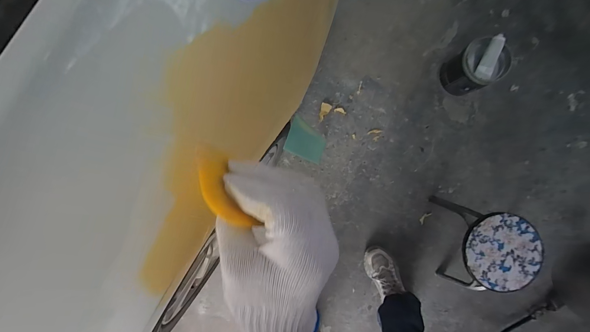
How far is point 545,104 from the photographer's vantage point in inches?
37.56

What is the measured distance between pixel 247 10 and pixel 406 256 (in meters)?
0.956

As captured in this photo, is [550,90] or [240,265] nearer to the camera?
[240,265]

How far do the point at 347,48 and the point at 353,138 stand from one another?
33.9 centimetres

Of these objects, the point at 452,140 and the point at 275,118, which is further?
the point at 452,140

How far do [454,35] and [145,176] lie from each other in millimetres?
1165

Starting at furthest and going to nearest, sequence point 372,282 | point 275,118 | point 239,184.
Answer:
point 372,282 → point 275,118 → point 239,184

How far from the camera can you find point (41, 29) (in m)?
0.131

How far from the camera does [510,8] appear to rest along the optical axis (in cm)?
96.9

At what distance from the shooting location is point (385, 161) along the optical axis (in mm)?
951

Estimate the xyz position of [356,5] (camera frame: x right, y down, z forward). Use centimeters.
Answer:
(23.0, -60.3, 94.7)

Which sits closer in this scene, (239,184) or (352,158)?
(239,184)

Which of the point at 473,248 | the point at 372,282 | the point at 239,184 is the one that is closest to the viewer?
the point at 239,184

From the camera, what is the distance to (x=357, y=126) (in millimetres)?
952

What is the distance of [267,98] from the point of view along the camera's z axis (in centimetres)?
29.3

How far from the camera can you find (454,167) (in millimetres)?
956

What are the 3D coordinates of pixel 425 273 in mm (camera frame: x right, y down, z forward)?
(487, 401, 946)

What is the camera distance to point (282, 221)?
153 mm

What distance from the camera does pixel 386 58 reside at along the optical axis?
945 millimetres

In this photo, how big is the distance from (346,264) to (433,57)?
0.840 meters

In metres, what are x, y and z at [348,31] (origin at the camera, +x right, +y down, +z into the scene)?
(0.198, -0.498, 0.938)

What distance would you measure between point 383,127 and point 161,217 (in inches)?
34.92

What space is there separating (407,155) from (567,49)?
70.8 centimetres
